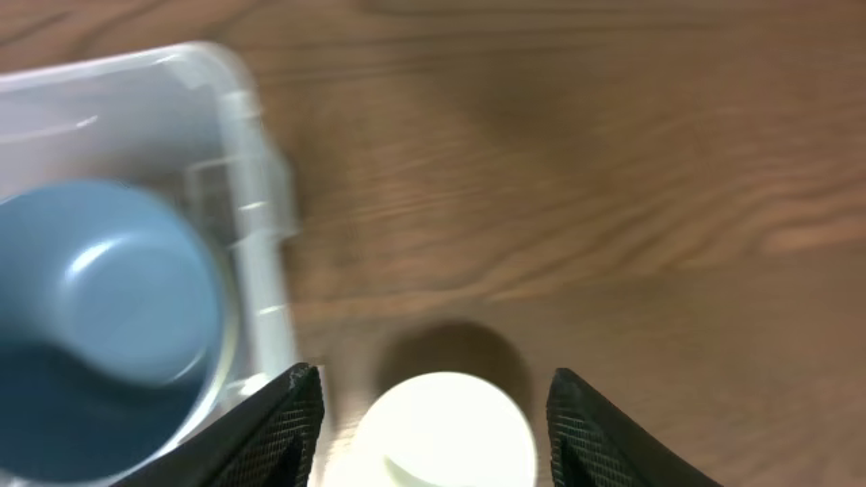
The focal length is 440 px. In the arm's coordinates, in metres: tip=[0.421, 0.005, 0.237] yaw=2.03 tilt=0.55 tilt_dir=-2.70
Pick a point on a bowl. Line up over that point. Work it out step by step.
Bowl: pixel (115, 310)
Spot straight below the gripper: (426, 325)
Error right in the image: about -0.214 m
Error up in the image: about 0.011 m
Image right, in the arm's axes = (cos(yaw), sin(yaw)) = (cos(2.03), sin(2.03)) = (-0.443, 0.896)
Image up, in the arm's axes = (-sin(yaw), cos(yaw)) = (-0.896, -0.443)
Move = error right * image right + error up * image up = -0.214 * (-0.443, 0.896) + 0.011 * (-0.896, -0.443) = (0.085, -0.197) m
Target = tip + move = (0.421, 0.005) + (0.085, -0.197) = (0.506, -0.192) m
Length of the move = sqrt(0.085^2 + (-0.197)^2) = 0.215 m
Already lined up (within 0.02 m)? 0.215 >= 0.02, so no
